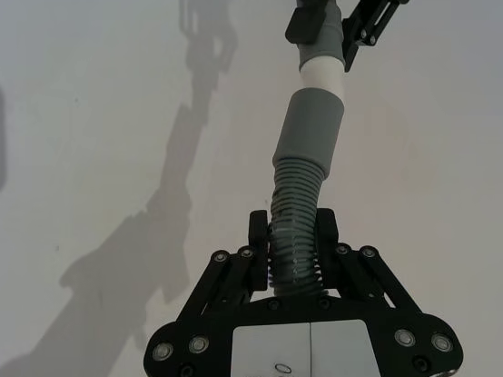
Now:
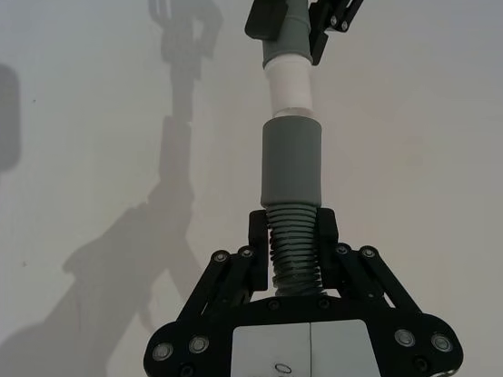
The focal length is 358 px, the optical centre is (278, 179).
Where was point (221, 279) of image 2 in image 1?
on the gripper
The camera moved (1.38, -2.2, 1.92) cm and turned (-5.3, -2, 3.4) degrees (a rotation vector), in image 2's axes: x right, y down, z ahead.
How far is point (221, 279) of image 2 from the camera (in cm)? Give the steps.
Same point in image 1: it moves with the camera, so can't triangulate
Depth by eye: about 14.5 cm
